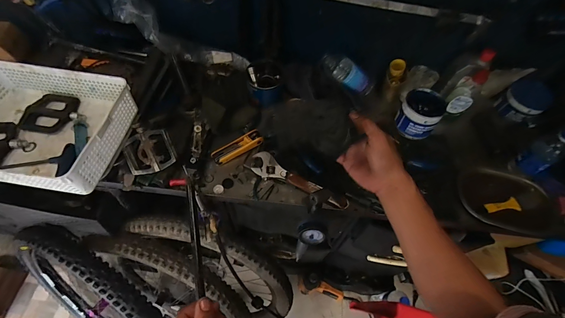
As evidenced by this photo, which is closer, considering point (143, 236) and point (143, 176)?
point (143, 176)

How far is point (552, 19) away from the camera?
638 mm

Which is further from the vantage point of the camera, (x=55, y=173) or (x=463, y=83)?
(x=463, y=83)

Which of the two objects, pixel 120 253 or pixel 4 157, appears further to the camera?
pixel 120 253

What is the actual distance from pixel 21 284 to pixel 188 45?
132.9 centimetres

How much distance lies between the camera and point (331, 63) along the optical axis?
74.5 centimetres

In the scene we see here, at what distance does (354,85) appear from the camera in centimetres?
76.1

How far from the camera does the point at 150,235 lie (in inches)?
31.95

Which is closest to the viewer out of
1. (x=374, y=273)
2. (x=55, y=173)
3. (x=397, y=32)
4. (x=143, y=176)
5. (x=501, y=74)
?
(x=55, y=173)

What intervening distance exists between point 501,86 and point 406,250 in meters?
0.718

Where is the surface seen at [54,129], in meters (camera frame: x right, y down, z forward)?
(-0.491, -0.063, 0.612)

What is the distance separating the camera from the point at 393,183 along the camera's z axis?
1.389 feet

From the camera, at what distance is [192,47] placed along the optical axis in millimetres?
806

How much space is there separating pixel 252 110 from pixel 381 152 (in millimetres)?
428

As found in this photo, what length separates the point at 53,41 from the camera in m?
0.734

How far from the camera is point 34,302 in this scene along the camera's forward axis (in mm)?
1223

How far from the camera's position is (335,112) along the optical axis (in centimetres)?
44.1

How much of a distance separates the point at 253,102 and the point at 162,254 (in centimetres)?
48.6

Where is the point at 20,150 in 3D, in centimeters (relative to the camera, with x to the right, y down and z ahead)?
(-53.5, -1.7, 57.9)

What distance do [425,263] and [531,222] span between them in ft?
1.395

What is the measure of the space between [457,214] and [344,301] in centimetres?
81.6

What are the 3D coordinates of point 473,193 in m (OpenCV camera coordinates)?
(0.448, 0.082, 0.665)

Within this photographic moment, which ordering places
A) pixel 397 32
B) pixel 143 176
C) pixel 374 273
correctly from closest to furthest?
pixel 143 176 → pixel 397 32 → pixel 374 273
